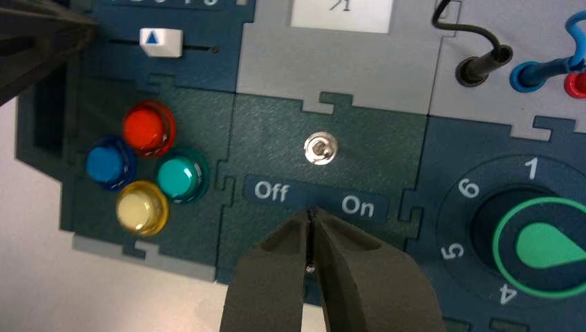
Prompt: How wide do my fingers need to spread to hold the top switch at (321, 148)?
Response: 17 mm

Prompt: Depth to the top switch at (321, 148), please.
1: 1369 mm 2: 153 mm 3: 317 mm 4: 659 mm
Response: 2

